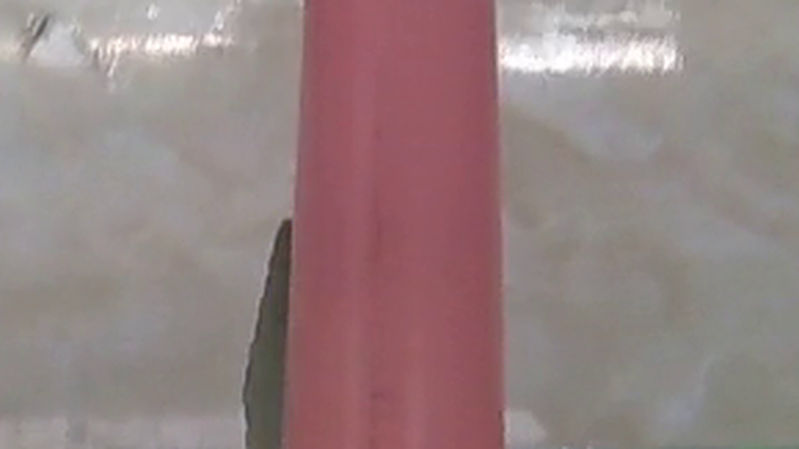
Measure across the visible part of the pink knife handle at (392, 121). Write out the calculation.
Actual span ≈ 1.3 cm
Edges: (300, 117), (496, 127)
Span in the image = √((496 - 300)² + (127 - 117)²) = 196 px
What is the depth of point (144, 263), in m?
0.26
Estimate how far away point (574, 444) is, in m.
0.27
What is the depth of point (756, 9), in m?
0.27
